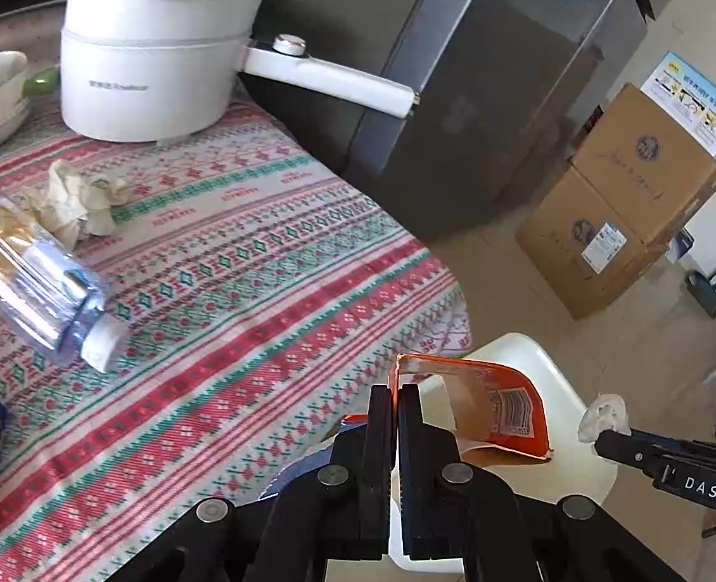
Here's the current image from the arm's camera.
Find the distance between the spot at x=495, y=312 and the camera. around 86.7 cm
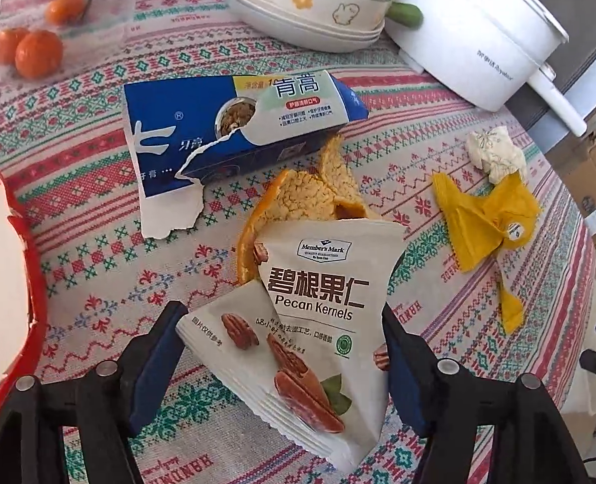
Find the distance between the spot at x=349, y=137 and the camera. around 21.6 cm
